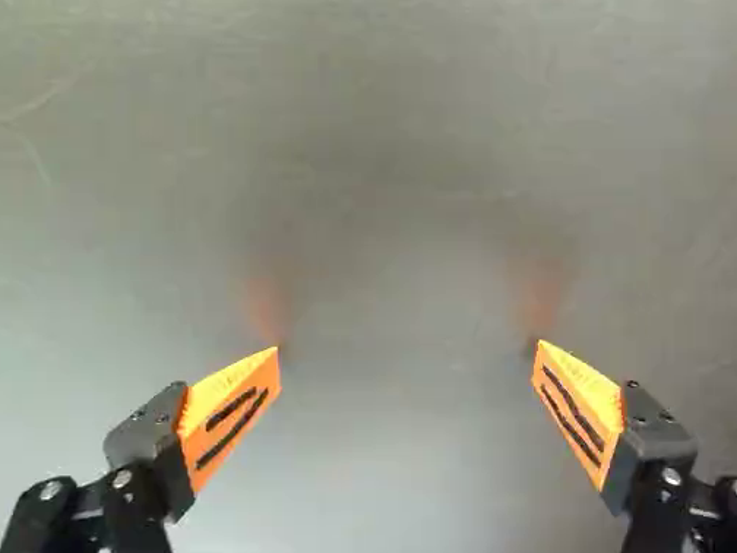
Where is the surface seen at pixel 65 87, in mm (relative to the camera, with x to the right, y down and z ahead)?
(-112, -71, 136)

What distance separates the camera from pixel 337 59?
0.13m

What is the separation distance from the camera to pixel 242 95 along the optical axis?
0.443 ft

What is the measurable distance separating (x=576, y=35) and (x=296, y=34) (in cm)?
10.2

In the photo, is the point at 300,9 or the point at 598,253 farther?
the point at 598,253

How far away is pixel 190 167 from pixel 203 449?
11.0cm

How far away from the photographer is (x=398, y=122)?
0.447ft

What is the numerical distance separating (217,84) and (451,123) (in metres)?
0.09

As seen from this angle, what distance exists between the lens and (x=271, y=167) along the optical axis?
147 mm

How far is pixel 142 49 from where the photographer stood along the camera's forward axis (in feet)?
0.42

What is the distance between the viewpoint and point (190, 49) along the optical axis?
12.9cm

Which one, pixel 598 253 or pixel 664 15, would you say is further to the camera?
pixel 598 253

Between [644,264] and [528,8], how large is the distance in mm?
125

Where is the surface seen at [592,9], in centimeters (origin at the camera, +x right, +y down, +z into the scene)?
(8.0, -9.6, 11.5)

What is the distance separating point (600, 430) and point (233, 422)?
146 millimetres

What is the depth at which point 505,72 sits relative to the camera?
0.413 ft

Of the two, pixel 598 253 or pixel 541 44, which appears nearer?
pixel 541 44

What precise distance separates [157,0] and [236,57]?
0.096 ft

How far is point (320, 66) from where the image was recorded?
12.9cm

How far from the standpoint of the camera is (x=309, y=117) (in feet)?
0.45

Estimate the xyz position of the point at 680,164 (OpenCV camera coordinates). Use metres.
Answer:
(0.135, -0.049, 0.137)
